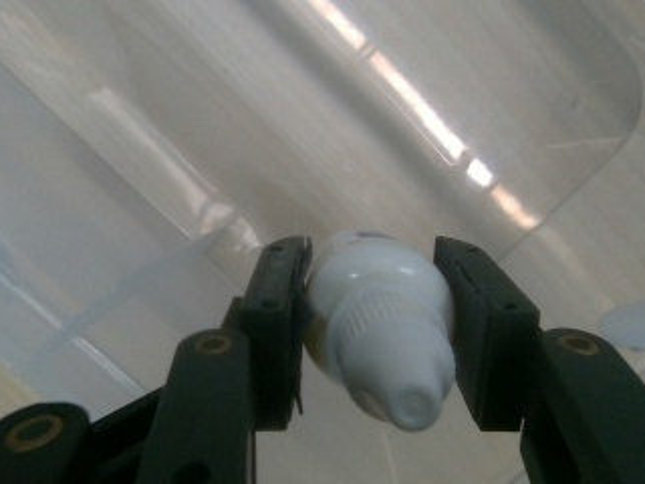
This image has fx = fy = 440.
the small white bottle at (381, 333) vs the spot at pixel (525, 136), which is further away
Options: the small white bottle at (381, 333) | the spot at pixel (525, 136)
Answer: the spot at pixel (525, 136)
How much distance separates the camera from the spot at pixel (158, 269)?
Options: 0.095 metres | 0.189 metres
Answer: 0.189 metres
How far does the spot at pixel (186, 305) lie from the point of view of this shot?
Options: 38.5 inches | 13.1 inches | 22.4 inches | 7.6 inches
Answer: 7.6 inches
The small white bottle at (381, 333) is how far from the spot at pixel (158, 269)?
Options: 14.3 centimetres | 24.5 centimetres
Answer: 14.3 centimetres
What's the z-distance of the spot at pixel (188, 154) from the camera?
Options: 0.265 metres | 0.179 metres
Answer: 0.179 metres
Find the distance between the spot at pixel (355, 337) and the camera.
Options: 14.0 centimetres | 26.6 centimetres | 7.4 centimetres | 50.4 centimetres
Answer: 7.4 centimetres
